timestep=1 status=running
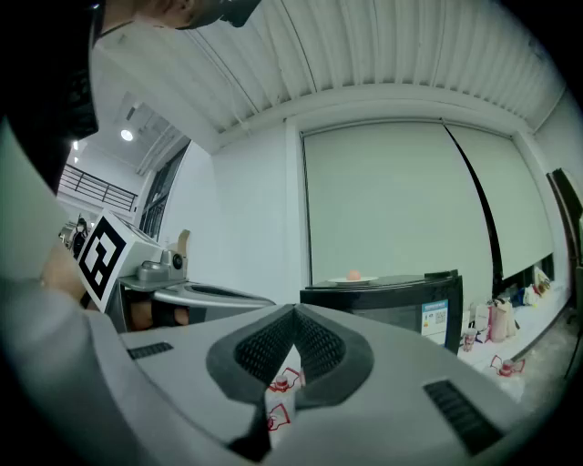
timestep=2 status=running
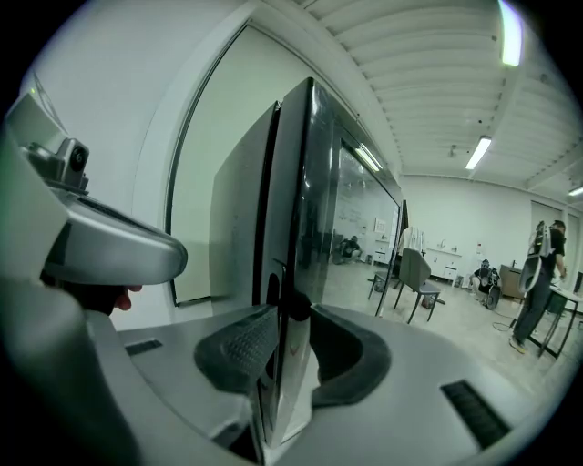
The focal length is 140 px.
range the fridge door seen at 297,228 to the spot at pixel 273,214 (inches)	1.0
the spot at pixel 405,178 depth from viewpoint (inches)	127.1
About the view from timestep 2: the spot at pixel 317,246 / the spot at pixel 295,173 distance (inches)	2.2
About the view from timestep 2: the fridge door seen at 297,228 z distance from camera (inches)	3.6
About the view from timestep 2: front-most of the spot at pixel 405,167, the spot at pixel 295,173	spot at pixel 295,173
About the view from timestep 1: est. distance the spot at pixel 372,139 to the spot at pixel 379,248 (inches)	42.4
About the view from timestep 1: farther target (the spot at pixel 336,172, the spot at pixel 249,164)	spot at pixel 249,164
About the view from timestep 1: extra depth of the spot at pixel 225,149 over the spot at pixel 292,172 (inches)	22.4
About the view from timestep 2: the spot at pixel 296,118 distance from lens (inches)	3.6
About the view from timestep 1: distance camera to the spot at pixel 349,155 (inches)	44.9
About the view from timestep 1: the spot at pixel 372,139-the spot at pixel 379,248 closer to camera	spot at pixel 379,248
